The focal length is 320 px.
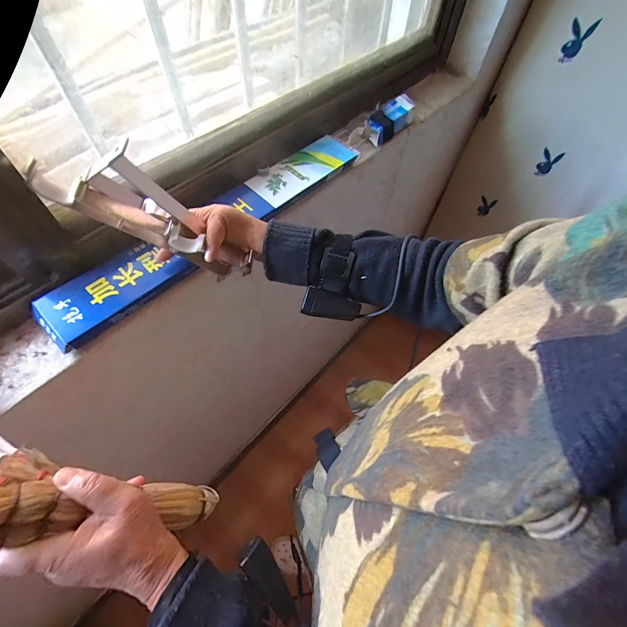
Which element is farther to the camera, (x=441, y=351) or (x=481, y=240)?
(x=481, y=240)

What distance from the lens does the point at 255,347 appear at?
739 mm

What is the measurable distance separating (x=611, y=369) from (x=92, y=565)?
0.347 m

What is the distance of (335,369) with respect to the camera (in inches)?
53.96

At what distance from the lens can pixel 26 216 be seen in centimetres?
30.7

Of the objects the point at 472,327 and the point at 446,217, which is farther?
the point at 446,217

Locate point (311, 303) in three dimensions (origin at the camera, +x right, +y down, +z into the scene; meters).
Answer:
(-0.002, -0.012, 0.381)

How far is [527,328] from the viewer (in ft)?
0.623

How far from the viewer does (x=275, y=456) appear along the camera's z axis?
55.64 inches

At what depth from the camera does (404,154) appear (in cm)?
70.0

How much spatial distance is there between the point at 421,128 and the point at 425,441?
69.3 cm

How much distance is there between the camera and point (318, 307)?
0.384m

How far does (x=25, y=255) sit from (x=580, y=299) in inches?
18.95

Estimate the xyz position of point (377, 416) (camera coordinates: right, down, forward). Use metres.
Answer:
(0.058, 0.093, 0.286)

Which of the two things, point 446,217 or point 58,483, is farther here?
point 446,217

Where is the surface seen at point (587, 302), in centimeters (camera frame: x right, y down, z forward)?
(14.8, -0.6, 17.1)

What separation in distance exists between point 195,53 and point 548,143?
863 mm

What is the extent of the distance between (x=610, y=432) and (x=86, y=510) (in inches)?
13.43

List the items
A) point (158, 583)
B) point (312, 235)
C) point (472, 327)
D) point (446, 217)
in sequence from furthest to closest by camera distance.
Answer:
1. point (446, 217)
2. point (312, 235)
3. point (158, 583)
4. point (472, 327)

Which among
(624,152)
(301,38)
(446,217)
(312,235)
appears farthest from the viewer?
(446,217)

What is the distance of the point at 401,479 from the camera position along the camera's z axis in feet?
0.620

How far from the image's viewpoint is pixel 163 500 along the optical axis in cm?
30.2

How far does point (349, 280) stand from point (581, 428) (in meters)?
0.279
